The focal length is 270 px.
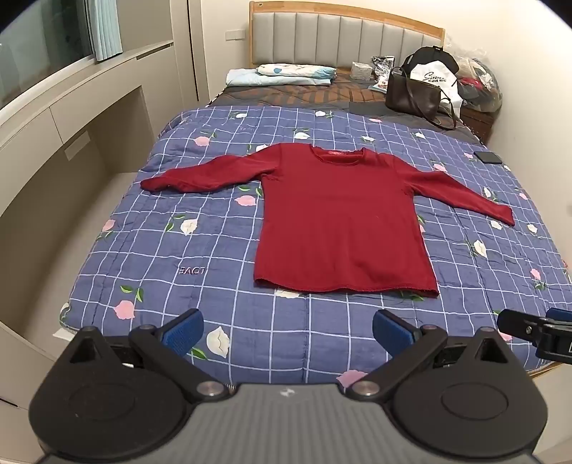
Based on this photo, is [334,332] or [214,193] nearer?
[334,332]

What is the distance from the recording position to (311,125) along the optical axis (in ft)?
2.974

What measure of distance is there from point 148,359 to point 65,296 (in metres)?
1.498

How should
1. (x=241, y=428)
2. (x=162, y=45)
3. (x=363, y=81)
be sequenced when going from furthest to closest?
(x=363, y=81) → (x=162, y=45) → (x=241, y=428)

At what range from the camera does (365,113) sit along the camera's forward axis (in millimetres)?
1123

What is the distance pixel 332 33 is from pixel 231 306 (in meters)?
1.953

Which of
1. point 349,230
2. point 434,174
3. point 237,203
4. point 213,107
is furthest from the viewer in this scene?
point 213,107

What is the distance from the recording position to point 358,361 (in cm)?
41.8

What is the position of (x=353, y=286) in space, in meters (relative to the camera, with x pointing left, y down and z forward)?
(-0.124, 0.071, 0.492)

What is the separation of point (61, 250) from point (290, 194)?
1524mm

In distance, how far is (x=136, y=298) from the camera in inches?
18.22

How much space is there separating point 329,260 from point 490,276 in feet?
1.394

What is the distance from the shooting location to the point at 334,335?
0.441 metres

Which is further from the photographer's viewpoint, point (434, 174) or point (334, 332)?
point (434, 174)

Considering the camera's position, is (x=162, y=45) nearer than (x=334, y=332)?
No

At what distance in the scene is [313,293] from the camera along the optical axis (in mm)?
492

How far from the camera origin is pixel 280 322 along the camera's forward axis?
1.490ft

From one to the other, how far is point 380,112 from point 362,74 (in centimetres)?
64.8

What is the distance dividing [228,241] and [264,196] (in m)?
0.166

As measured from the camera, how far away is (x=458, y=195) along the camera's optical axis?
69.7cm

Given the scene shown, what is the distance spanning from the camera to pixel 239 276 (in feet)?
1.648

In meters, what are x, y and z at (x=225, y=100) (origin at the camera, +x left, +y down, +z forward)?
(0.331, -0.774, 1.199)

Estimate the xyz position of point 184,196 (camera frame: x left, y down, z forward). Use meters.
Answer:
(0.279, -0.141, 0.666)
